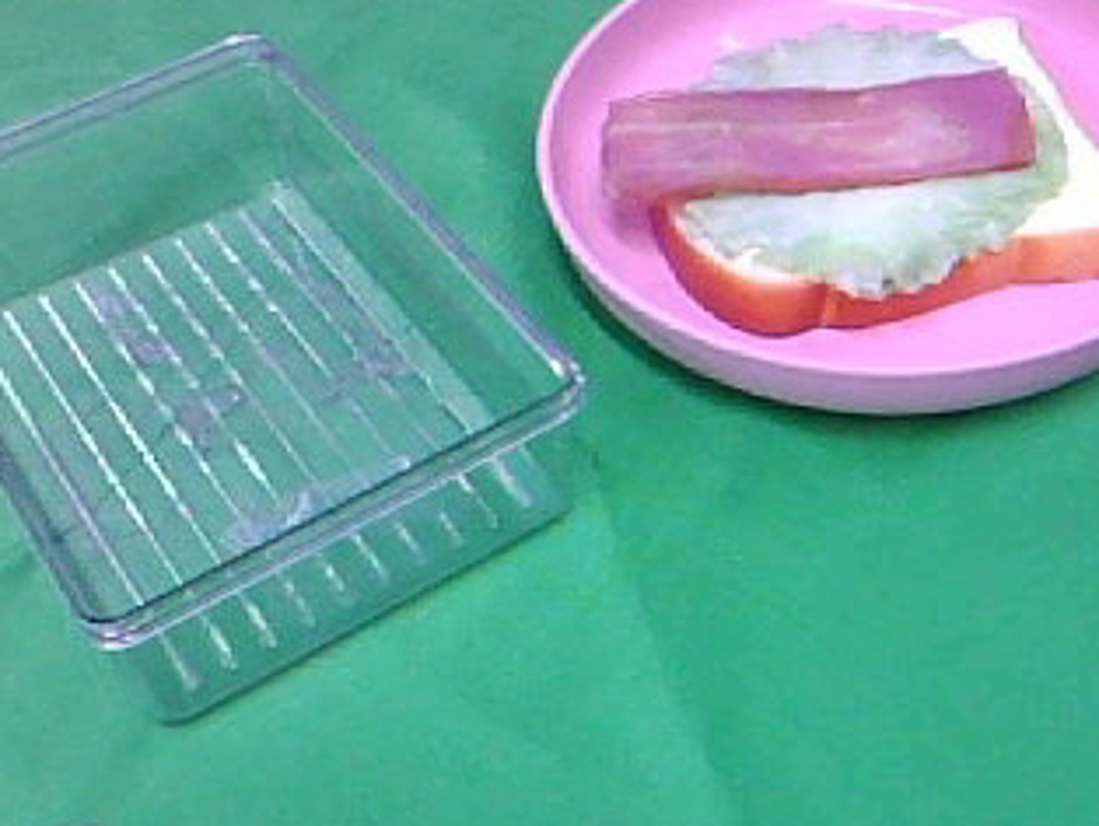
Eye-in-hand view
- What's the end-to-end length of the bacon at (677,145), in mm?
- Roughly 125 millimetres.
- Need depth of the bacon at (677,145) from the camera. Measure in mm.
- Roughly 506 millimetres.
